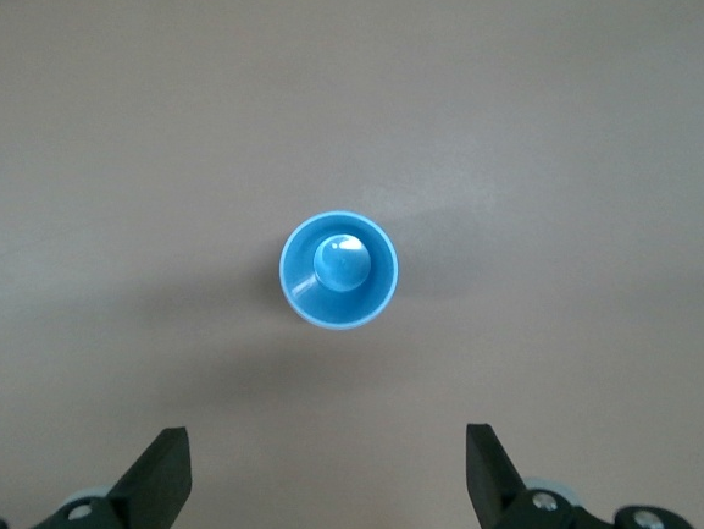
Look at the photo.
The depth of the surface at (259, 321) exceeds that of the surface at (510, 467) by three hundred twenty-two millimetres.
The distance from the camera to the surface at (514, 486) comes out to one hundred fourteen millimetres.
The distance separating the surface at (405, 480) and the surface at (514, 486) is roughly three hundred seventy millimetres.
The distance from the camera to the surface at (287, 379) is four hundred forty-six millimetres.
